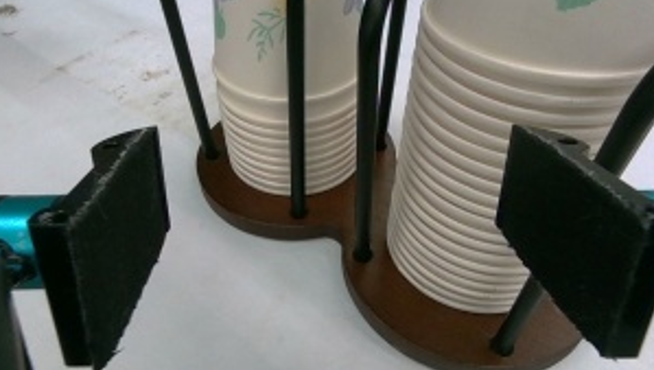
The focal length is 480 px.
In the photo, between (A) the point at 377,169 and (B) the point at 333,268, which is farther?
(A) the point at 377,169

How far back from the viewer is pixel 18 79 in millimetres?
334

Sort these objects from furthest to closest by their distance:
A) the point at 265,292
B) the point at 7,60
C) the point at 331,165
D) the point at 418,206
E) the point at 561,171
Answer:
the point at 7,60
the point at 331,165
the point at 265,292
the point at 418,206
the point at 561,171

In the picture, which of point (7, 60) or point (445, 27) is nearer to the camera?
point (445, 27)

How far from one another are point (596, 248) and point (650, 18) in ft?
0.224

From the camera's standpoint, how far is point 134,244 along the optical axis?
0.091 meters

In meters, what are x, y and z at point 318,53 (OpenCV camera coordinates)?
(-0.004, -0.052, 0.188)

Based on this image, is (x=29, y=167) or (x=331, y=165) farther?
(x=29, y=167)

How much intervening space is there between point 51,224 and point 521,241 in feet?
0.288

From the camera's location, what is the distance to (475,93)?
134mm

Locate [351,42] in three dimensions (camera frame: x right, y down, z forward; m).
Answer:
(0.010, -0.058, 0.195)

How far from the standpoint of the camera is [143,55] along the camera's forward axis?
356mm

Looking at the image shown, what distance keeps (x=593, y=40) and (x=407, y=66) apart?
22.9 centimetres

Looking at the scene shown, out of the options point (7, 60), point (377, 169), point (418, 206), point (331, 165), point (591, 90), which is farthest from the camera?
point (7, 60)

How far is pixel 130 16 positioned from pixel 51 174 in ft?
0.674

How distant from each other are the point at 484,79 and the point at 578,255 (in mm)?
63

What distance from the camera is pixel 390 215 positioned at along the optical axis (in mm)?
205

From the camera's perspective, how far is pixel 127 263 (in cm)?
8.8

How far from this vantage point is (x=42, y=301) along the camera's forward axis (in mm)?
202

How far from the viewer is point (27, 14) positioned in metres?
0.413

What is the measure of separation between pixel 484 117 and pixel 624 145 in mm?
35

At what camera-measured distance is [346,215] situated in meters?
0.226

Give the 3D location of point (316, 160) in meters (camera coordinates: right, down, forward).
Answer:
(-0.005, -0.011, 0.222)
